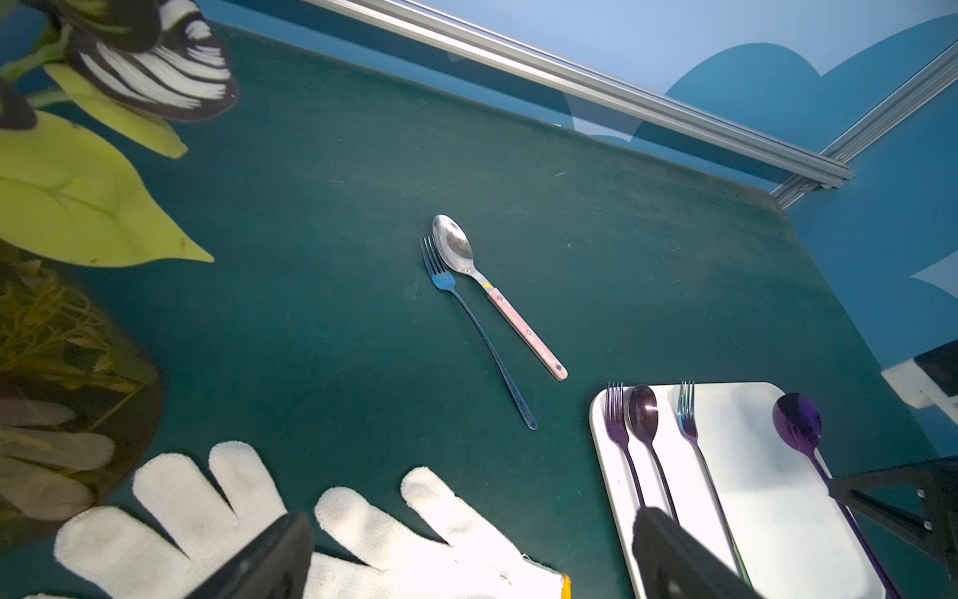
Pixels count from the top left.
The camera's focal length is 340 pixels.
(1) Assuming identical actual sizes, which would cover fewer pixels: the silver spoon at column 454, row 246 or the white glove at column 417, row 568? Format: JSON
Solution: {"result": "the silver spoon"}
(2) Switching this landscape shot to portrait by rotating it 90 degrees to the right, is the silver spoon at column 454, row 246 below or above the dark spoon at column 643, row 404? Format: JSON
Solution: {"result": "above"}
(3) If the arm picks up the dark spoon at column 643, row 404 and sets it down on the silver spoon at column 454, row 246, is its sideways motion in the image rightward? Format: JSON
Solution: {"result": "no"}
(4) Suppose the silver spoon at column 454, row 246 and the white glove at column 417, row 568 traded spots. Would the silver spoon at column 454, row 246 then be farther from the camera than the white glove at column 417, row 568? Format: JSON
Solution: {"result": "no"}
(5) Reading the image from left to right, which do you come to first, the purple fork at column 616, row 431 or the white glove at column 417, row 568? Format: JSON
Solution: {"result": "the white glove"}
